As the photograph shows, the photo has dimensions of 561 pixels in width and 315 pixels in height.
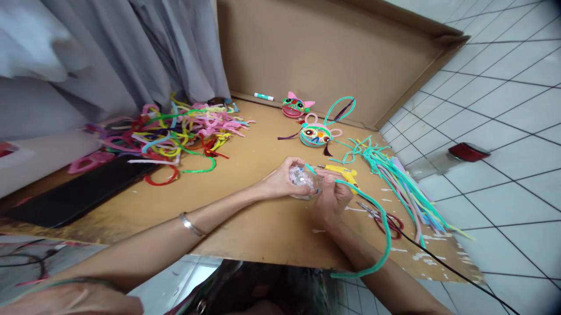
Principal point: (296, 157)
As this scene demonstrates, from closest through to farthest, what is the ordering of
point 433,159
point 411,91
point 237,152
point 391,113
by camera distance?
point 237,152 → point 433,159 → point 411,91 → point 391,113

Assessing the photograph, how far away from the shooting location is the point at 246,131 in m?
0.482

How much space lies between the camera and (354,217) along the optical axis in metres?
0.333

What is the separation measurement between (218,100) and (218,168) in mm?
478

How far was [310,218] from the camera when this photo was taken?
0.297 m

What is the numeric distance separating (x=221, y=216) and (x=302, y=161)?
0.630 ft

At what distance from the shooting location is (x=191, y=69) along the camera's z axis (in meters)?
0.360

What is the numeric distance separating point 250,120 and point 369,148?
20.19 inches

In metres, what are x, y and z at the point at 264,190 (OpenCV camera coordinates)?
(-0.057, 0.077, 0.243)

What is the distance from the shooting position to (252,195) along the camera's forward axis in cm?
23.6

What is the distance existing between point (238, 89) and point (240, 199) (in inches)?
29.20

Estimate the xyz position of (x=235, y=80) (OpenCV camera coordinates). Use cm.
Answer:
(-29.6, -49.8, 66.7)

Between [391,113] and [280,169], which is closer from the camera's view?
[280,169]

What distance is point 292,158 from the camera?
28.9 cm

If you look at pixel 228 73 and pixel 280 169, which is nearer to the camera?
pixel 280 169

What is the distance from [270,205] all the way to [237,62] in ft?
2.673

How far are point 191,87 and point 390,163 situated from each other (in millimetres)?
716

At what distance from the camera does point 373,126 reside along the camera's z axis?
2.600ft

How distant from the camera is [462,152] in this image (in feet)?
1.182

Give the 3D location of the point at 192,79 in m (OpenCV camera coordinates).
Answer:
(-0.285, -0.285, 0.377)

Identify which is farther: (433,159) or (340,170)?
(433,159)

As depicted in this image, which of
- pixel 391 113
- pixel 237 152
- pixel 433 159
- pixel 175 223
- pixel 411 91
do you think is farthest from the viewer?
pixel 391 113

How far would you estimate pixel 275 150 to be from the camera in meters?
0.452
